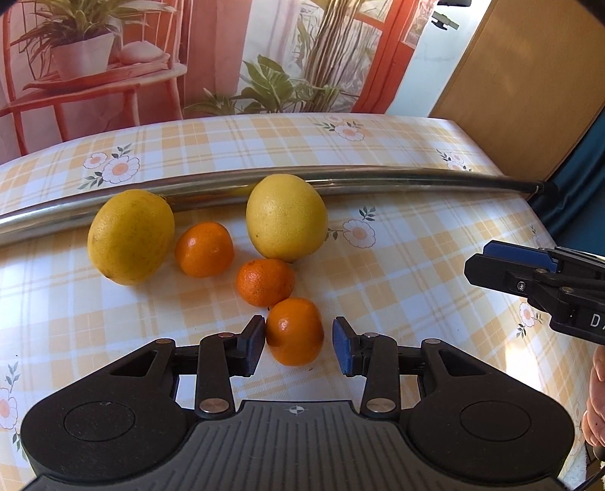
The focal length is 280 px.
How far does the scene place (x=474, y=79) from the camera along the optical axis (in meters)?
0.402

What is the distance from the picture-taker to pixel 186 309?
0.559 ft

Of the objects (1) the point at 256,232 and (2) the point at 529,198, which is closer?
(1) the point at 256,232

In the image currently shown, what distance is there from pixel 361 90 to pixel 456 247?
0.489 m

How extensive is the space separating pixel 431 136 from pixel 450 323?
32.8 centimetres

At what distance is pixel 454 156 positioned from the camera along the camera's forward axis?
0.374m

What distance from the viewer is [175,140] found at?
0.258 meters

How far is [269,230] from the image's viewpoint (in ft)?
0.565

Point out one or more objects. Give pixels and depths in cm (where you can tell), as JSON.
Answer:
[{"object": "long telescopic metal pole", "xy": [340, 181], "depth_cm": 23.7}, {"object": "wooden panel", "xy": [529, 75]}, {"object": "yellow fruits", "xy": [131, 237], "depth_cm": 14.0}]

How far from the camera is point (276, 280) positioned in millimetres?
166

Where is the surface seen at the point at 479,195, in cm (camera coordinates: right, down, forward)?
(25.3, -8.3, 32.8)

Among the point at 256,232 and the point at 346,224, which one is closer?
the point at 256,232

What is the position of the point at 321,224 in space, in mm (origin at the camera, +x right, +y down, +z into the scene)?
(16, -20, 183)

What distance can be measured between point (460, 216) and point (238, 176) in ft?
0.819

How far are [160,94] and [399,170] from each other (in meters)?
0.503

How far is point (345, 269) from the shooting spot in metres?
0.215

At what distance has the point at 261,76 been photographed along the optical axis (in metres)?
0.507
